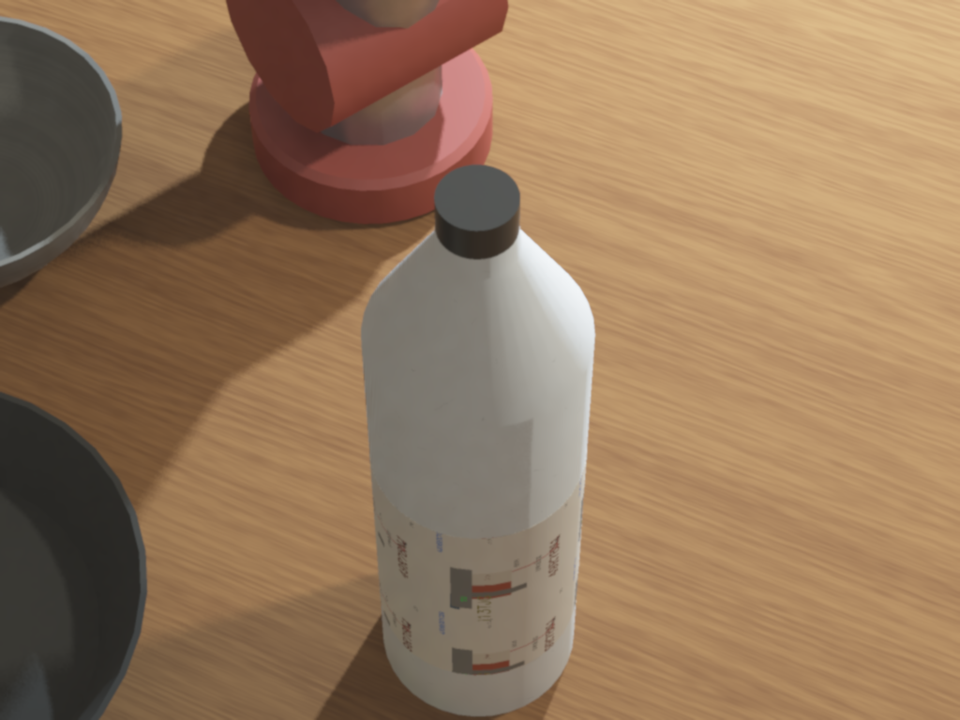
Range to the bottle at (477, 452), in inches? Answer in JSON.

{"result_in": 32.0}

So how far away from us is the spot at (710, 206) in this picture, in inches? Answer in JSON.

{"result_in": 45.7}

Can you tell how far the spot at (469, 223) is from the camera, in inches? Answer in JSON.

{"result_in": 29.7}

